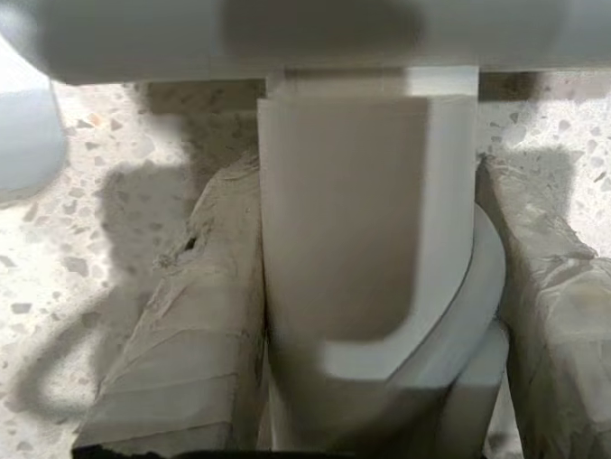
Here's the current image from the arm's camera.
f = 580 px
Estimate how far from the lens point (570, 91) is. [mm] Digits only. Answer: 145
Checking: how far is point (25, 117) from my camera right now? [mm] Digits only. Answer: 139
Let me check the distance from point (33, 241) to point (570, 91). [mm] Digits only. Answer: 142
Is point (174, 175) less than 100 mm away from where the picture was taken? Answer yes or no. Answer: no
Tell me the distance from the viewpoint to point (9, 252). [mm] Digits only. Answer: 148
So how far away from us is point (77, 207) in this picture? [mm] Digits only. Answer: 149
Quick one: depth of point (61, 408)? [mm] Digits only. Answer: 161
